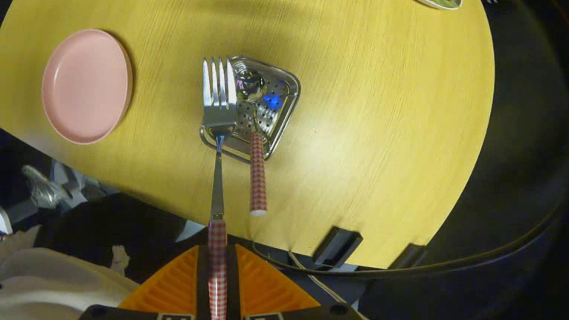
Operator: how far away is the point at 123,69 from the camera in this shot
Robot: Depth: 10.9 in.
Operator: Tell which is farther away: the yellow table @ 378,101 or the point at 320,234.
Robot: That's the point at 320,234.
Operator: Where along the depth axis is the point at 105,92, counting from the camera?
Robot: Around 11.2 in.
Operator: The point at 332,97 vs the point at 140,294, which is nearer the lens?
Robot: The point at 140,294.
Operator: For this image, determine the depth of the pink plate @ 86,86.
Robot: Depth: 11.0 in.
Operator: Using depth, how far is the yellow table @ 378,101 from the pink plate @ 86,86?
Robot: Looks like 17.6 in.
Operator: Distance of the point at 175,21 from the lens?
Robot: That's 10.7 in.
